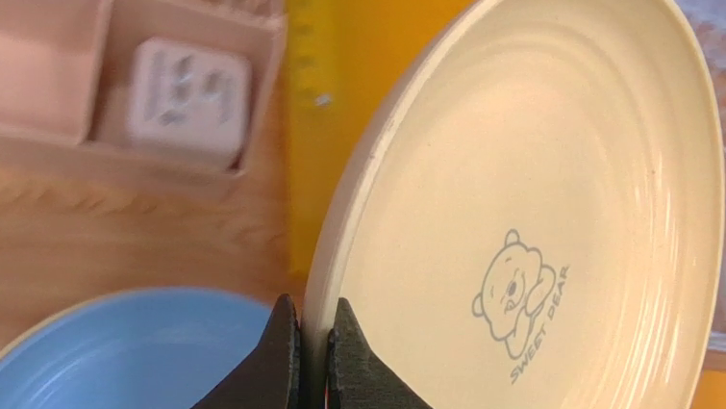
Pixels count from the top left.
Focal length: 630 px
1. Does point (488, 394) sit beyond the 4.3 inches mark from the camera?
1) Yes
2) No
1
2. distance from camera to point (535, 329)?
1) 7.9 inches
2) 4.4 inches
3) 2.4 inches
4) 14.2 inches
1
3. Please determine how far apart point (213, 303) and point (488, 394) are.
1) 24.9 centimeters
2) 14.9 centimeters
2
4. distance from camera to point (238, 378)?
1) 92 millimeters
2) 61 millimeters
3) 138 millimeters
1
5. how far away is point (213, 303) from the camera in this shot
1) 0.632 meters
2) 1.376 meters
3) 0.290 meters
3
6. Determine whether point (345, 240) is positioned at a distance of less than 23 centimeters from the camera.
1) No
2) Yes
2
